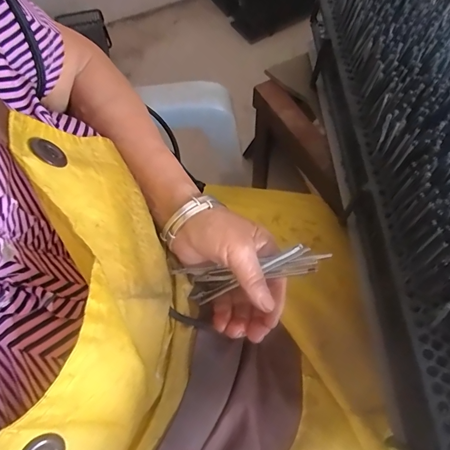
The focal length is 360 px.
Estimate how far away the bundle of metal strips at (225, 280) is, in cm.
30.5
